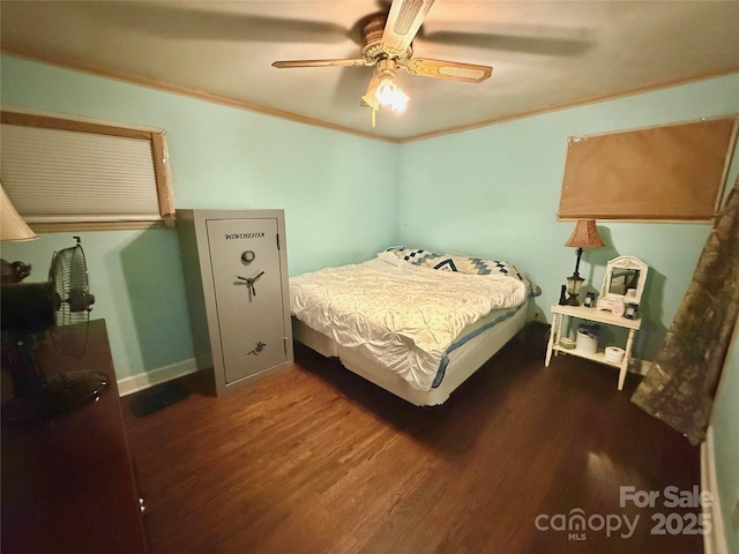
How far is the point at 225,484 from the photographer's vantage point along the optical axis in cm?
144

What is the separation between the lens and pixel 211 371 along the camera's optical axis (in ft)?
6.91

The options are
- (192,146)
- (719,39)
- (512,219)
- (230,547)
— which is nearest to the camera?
(230,547)

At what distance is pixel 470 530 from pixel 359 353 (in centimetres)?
110

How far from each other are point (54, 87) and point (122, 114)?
1.02 feet

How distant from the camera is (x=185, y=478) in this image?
147 centimetres

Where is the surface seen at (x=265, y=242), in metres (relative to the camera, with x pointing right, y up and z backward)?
(-0.80, 0.26, -2.18)

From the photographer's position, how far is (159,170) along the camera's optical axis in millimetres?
2082

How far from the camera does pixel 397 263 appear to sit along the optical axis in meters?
3.37

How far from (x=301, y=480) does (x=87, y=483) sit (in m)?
1.07

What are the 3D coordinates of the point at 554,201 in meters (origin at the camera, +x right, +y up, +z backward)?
(1.70, 0.69, -2.62)

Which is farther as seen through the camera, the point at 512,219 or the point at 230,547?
the point at 512,219

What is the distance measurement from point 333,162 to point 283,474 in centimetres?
280

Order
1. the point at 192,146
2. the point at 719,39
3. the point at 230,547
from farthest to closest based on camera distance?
1. the point at 192,146
2. the point at 719,39
3. the point at 230,547

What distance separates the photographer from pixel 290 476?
1.48 meters

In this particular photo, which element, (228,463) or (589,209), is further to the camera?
(589,209)

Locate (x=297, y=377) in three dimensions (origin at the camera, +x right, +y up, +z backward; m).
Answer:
(-0.59, -0.82, -2.33)

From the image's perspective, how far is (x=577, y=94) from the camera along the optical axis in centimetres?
224

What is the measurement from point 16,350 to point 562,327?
135 inches

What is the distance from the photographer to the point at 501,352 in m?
2.74

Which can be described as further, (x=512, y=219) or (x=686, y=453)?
(x=512, y=219)

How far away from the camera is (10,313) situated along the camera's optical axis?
0.86 metres

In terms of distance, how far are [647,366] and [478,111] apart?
8.41 ft
